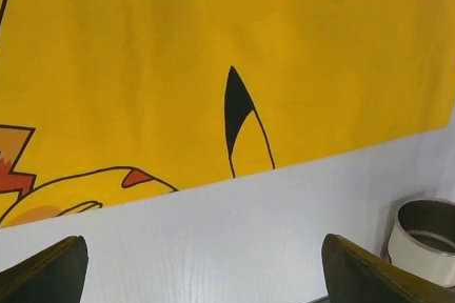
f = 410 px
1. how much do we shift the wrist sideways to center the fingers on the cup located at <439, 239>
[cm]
22.9 cm right.
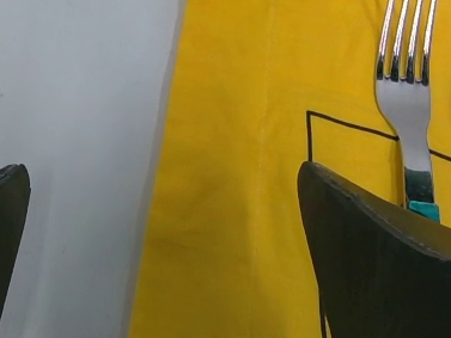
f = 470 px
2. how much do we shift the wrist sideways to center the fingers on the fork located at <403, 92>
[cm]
10.7 cm right.
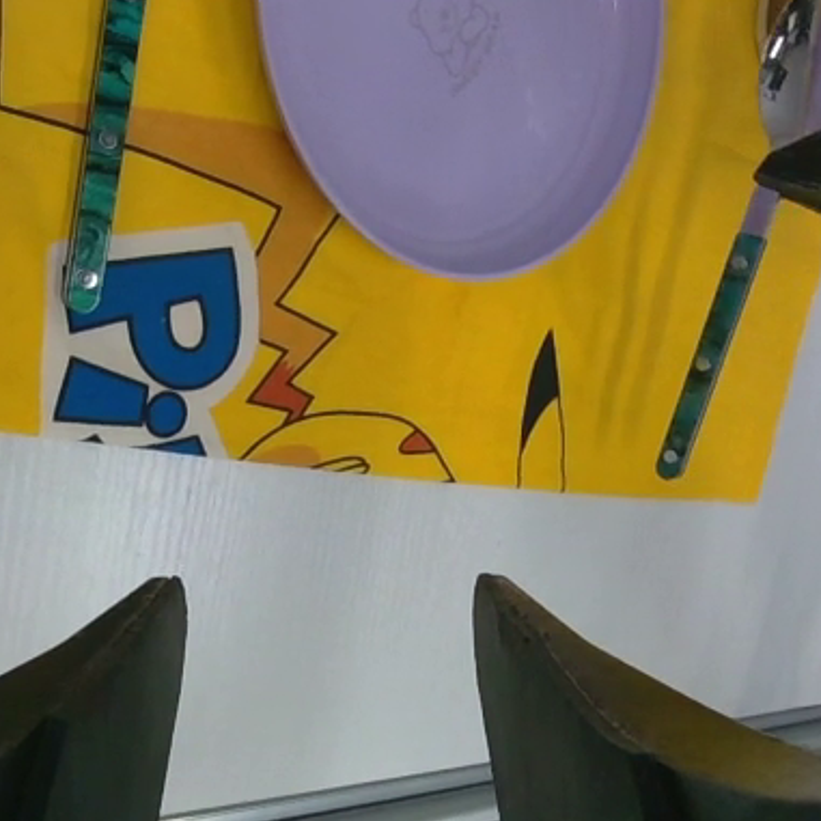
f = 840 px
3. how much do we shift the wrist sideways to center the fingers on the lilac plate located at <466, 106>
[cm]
5.7 cm right.
